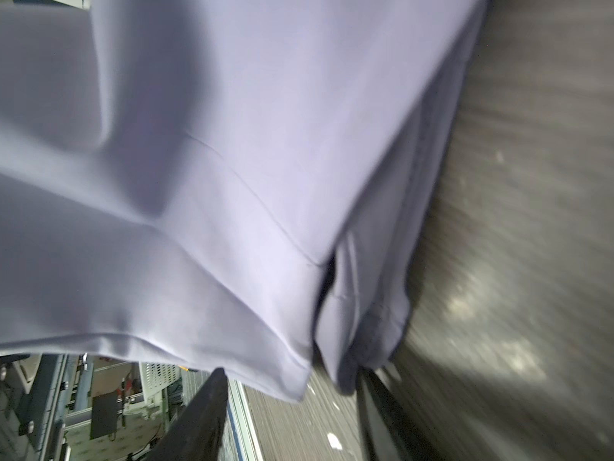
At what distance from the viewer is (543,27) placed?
0.168 feet

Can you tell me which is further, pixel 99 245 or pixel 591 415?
pixel 99 245

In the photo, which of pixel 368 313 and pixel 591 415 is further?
pixel 368 313

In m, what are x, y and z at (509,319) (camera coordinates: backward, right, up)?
(-0.063, 0.048, -0.019)

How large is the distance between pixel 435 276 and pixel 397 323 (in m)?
0.020

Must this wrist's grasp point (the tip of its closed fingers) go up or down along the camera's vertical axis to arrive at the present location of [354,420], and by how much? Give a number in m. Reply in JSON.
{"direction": "down", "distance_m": 0.026}

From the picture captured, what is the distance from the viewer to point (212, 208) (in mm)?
94

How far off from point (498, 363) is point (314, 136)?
68 millimetres

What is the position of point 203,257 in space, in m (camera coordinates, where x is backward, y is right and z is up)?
(-0.106, -0.043, -0.011)

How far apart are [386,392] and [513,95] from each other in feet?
0.256

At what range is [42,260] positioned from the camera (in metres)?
0.106

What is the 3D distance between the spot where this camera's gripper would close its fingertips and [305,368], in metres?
0.006

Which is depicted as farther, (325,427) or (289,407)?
(289,407)

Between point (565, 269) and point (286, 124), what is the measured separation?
6.5cm

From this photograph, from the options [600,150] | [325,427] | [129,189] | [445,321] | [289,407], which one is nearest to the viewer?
[600,150]

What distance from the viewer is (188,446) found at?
68 millimetres

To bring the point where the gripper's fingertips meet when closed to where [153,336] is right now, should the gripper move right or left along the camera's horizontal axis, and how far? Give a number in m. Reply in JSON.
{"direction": "left", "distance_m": 0.070}

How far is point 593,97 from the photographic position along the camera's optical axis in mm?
47

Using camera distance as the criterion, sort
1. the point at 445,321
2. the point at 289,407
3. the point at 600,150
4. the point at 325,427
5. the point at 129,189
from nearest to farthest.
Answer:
the point at 600,150
the point at 445,321
the point at 129,189
the point at 325,427
the point at 289,407

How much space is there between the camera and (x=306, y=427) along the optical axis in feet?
0.497

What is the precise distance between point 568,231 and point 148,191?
0.420ft

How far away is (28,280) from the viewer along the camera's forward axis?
105mm

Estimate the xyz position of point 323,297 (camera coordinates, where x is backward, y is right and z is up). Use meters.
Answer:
(-0.080, 0.005, -0.019)

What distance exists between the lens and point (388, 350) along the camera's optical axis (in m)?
0.090

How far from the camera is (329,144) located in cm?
5.8

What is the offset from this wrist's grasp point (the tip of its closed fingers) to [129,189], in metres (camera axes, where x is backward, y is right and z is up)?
(-0.007, -0.068, 0.067)

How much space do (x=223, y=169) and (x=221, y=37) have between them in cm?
3.4
